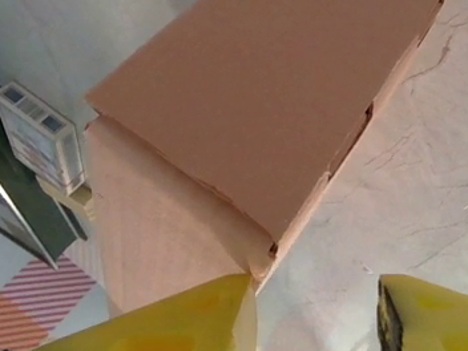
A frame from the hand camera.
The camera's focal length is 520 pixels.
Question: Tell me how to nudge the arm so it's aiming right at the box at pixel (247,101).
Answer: Left: 0.5 inches / up: 1.3 inches

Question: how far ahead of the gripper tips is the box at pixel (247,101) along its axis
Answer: 0.6 inches

